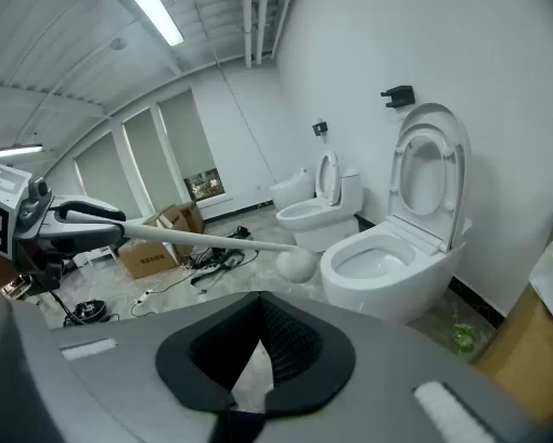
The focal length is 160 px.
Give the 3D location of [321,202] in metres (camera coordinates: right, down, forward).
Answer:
(0.405, -0.167, 1.449)

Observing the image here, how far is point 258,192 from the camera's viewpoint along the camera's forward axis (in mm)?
3056

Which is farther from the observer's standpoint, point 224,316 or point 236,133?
point 236,133

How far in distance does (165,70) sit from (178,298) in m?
3.409

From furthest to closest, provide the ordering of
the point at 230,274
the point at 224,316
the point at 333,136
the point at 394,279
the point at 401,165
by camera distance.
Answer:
the point at 333,136 > the point at 230,274 > the point at 401,165 > the point at 394,279 > the point at 224,316

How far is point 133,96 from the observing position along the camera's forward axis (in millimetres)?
1843

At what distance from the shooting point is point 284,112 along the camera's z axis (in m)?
2.579

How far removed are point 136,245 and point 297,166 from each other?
282.8 centimetres

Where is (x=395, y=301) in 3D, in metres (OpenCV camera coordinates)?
(0.458, 0.309, 0.537)

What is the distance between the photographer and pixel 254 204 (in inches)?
123.27

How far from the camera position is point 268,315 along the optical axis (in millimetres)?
88

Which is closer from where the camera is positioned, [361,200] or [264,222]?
[361,200]

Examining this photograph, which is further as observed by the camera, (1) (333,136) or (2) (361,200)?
(1) (333,136)

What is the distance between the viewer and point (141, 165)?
2563 millimetres

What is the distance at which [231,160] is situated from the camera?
2.763m

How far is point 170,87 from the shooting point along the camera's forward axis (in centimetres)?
207.8

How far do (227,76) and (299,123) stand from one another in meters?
1.589

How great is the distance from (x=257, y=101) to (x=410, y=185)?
2.792 meters

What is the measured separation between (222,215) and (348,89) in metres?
2.810

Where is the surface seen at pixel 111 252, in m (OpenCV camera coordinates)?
(-3.318, 0.703, 2.375)

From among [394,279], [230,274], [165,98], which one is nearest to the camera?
[394,279]

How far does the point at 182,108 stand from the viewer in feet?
7.741

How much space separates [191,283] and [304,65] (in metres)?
2.740
